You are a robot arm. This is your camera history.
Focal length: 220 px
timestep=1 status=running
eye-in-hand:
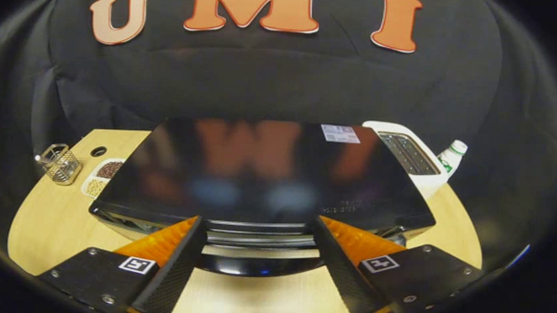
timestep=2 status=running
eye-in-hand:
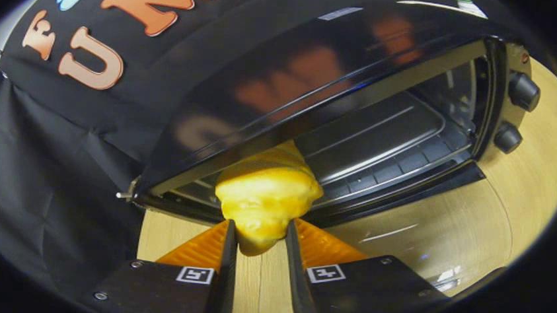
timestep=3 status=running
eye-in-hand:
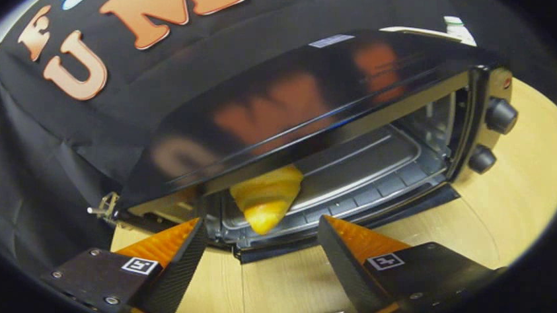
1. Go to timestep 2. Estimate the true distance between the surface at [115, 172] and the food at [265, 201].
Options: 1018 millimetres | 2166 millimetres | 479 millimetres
1018 millimetres
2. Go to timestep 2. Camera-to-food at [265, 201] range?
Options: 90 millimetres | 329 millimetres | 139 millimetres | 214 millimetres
139 millimetres
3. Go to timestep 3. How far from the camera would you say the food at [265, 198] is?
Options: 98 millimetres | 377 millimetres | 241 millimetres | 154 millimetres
241 millimetres
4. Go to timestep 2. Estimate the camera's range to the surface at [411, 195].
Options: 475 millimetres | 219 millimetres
219 millimetres
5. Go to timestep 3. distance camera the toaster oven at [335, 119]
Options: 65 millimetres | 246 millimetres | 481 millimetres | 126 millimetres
126 millimetres
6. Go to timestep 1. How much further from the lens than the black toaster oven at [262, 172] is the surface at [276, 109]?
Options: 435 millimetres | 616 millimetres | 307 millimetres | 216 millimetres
435 millimetres
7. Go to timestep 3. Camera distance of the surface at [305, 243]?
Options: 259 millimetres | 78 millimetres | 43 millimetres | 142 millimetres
259 millimetres
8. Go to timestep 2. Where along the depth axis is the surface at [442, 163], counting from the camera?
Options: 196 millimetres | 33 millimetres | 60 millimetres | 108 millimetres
196 millimetres
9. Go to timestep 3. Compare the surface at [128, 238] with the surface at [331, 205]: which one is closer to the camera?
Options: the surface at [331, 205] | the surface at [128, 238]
the surface at [331, 205]
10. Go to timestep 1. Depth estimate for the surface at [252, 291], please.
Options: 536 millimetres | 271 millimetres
271 millimetres
